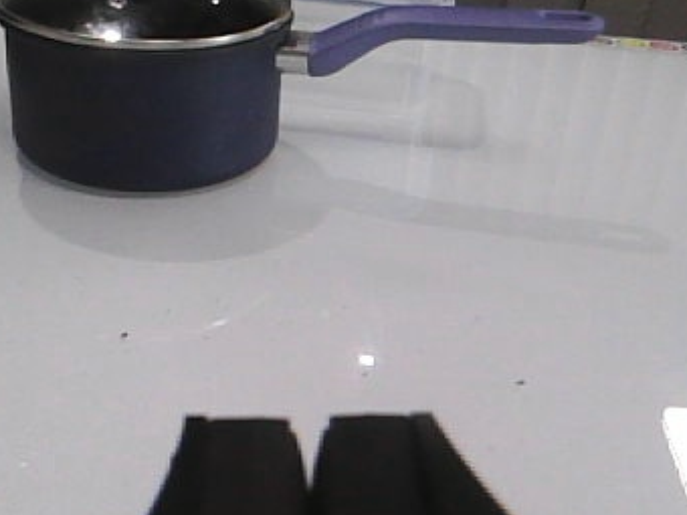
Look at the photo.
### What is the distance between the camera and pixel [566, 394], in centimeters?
43.1

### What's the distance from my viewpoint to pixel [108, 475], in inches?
14.2

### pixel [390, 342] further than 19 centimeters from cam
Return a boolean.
True

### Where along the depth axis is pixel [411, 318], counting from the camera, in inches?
18.5

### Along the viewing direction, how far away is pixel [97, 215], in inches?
20.9

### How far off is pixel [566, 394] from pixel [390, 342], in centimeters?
7.8

